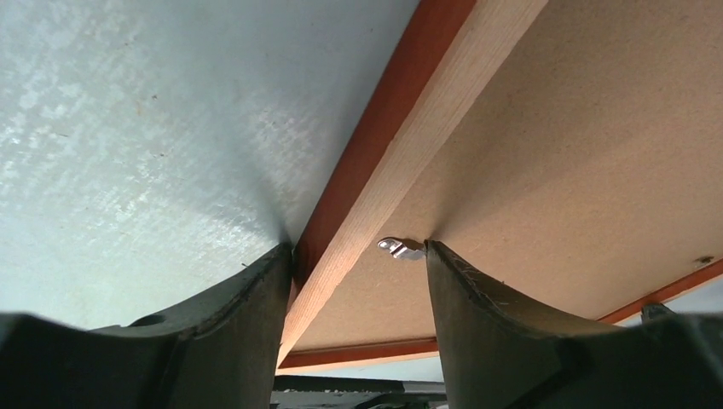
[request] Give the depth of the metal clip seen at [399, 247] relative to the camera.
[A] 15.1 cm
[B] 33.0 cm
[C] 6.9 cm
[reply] [A] 15.1 cm
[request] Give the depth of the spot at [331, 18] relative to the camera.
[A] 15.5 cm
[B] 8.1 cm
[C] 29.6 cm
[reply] [B] 8.1 cm
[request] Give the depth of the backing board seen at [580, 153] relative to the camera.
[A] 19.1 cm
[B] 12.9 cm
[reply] [B] 12.9 cm
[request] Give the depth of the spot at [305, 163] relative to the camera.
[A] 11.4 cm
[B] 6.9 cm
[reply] [A] 11.4 cm
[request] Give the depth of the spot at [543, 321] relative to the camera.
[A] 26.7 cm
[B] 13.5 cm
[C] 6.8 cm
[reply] [C] 6.8 cm
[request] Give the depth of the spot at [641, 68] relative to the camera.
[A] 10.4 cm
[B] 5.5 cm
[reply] [A] 10.4 cm
